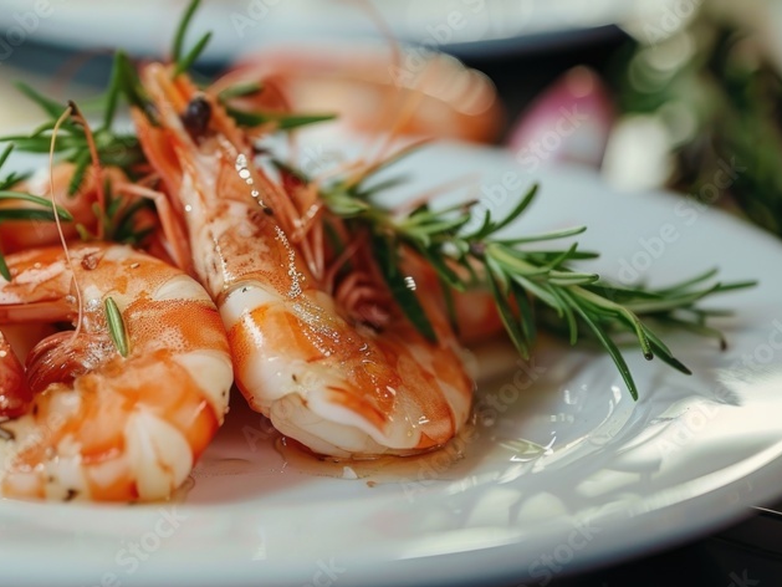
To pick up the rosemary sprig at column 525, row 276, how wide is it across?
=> The true width of the rosemary sprig at column 525, row 276 is 3.0 cm.
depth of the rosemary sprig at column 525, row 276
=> The camera sees the rosemary sprig at column 525, row 276 at a depth of 32.4 cm.
